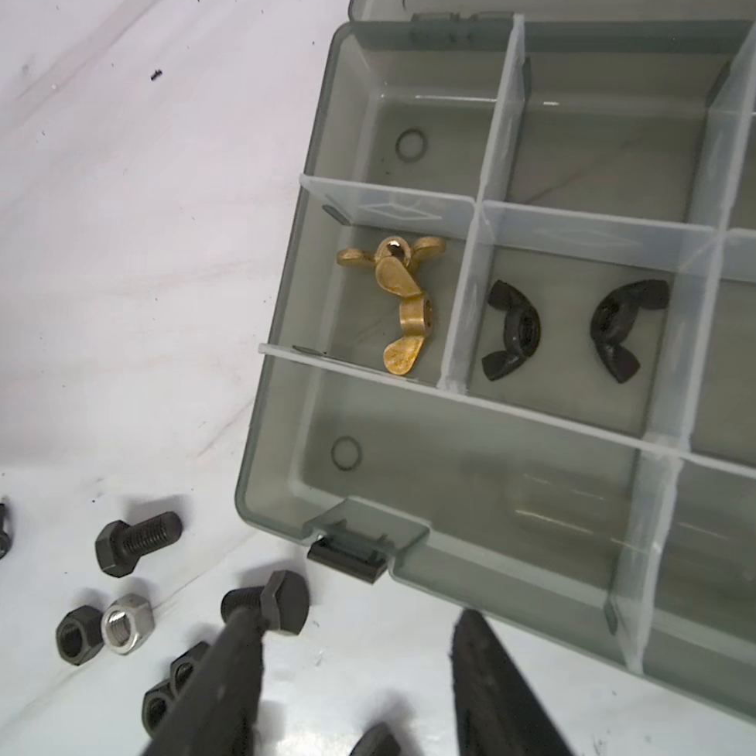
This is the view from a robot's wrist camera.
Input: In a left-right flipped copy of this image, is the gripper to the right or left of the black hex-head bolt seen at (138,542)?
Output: left
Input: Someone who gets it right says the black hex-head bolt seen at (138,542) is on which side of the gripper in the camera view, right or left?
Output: left
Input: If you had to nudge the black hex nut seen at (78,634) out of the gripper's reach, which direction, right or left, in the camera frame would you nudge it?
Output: left
